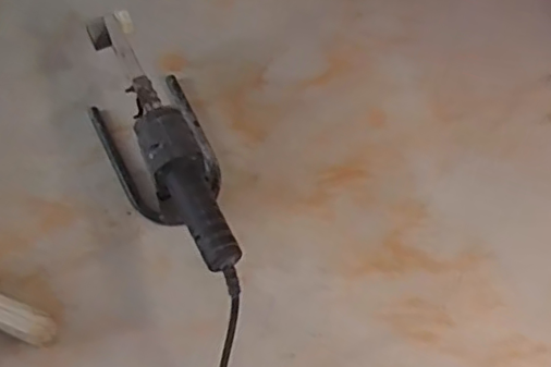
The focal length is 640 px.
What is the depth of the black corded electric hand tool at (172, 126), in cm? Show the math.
Edge pixels: (94, 19), (220, 271)
Actual size parallel to the image plane ~ 28.9 cm
Size in the image = sqrt((220 - 94)**2 + (271 - 19)**2) = 282 px
Distance from the camera = focal length * actual size / size in the image = 640 * 28.9 / 282 = 65.6 cm
